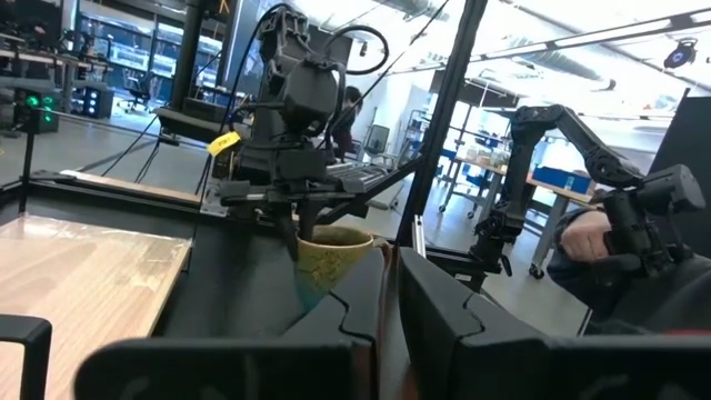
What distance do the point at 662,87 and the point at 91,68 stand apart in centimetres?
669.1

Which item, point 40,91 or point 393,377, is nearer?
point 393,377

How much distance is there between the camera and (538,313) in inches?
108.06

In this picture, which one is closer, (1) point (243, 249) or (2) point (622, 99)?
(1) point (243, 249)

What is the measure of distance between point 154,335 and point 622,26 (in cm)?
493.4

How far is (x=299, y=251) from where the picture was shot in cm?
43.7

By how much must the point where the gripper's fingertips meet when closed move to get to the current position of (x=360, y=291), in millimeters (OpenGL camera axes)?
(-10, 1, 35)

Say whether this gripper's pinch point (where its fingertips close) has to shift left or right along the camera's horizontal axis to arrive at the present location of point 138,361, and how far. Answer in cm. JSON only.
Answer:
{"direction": "left", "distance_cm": 3.2}

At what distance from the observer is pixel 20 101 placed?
3.371 m

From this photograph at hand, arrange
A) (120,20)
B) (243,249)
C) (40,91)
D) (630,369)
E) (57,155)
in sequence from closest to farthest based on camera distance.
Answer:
1. (630,369)
2. (243,249)
3. (57,155)
4. (40,91)
5. (120,20)

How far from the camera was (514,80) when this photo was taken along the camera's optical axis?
4.628 m

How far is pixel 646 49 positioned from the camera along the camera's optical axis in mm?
3983

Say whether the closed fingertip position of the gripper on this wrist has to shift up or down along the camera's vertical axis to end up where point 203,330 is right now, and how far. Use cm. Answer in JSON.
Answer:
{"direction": "down", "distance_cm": 11.8}

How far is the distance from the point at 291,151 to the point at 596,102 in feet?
17.030

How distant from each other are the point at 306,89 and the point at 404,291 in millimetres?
348

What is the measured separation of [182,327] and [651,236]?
593 mm

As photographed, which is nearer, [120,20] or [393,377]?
[393,377]

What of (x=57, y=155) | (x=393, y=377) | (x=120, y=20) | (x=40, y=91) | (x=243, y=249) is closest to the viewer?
(x=393, y=377)

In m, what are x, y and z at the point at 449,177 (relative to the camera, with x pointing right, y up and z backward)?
(1.175, 0.337, -4.646)

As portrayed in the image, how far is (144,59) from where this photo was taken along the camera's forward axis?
4.409 meters

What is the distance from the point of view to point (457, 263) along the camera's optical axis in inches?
33.33

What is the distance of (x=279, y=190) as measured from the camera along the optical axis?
16.94 inches

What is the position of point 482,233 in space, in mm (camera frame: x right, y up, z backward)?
(304, -75, -879)

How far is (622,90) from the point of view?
168.76 inches

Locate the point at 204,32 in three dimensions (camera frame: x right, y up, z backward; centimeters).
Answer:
(-46.2, 51.4, -107.6)

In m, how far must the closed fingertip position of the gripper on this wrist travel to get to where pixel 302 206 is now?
0.351

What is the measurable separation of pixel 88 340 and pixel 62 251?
0.549 feet
